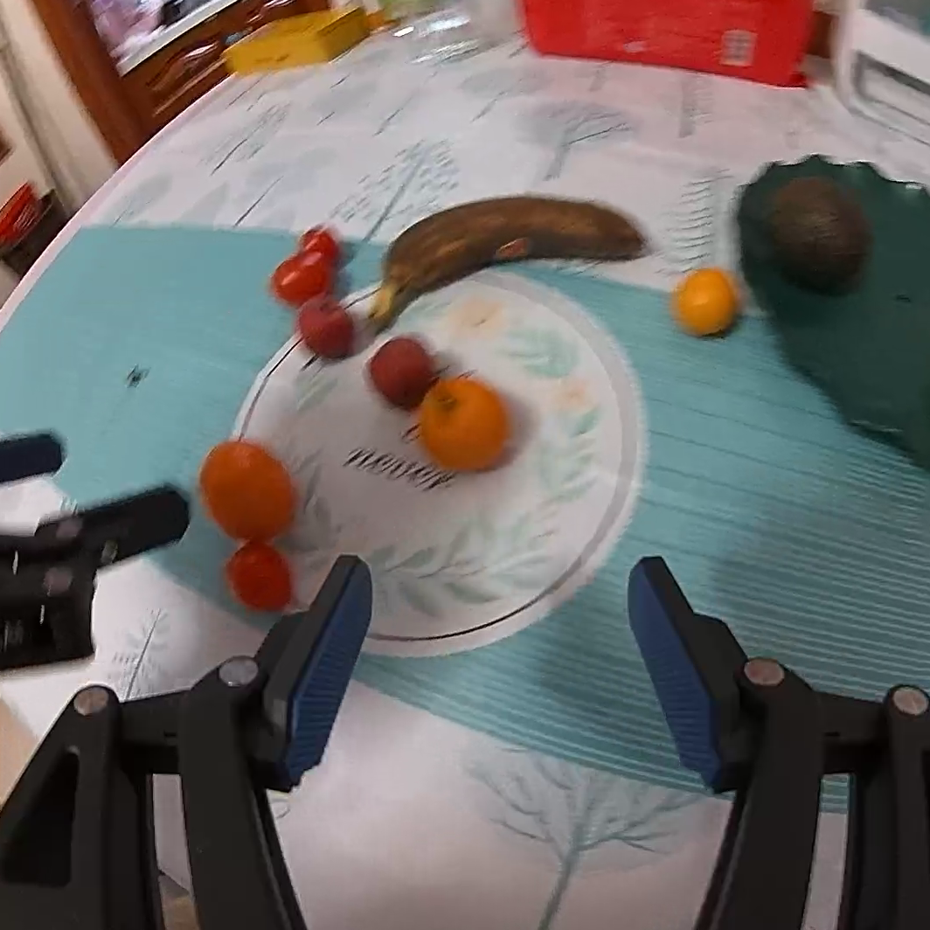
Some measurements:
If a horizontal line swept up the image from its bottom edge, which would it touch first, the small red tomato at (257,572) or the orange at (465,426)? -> the small red tomato
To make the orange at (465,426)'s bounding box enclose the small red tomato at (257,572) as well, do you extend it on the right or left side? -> left
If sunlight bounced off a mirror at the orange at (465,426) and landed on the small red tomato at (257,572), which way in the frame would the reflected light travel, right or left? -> left
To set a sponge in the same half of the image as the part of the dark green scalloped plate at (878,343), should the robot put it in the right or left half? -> right
